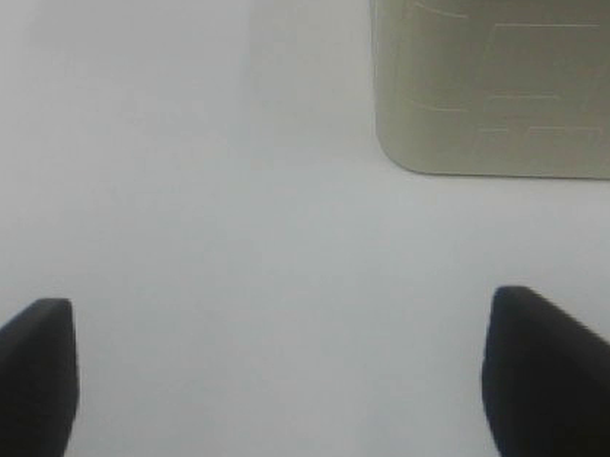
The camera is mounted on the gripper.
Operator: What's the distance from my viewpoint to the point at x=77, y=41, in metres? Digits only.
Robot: 0.500
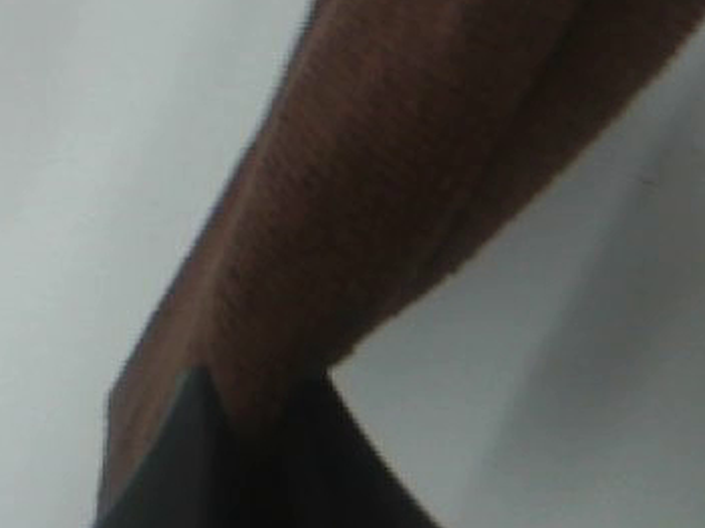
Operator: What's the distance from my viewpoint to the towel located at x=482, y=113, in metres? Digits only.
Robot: 0.101
